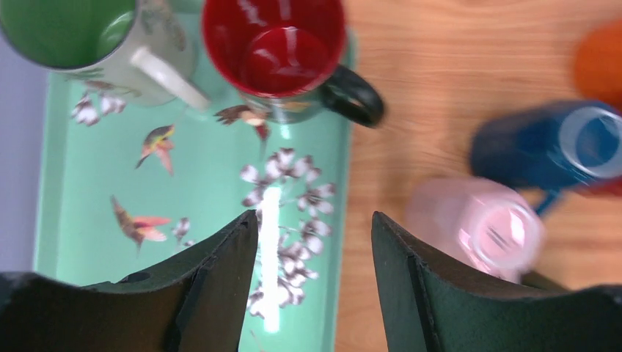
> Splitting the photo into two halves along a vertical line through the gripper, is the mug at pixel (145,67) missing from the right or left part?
right
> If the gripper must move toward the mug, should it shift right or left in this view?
left
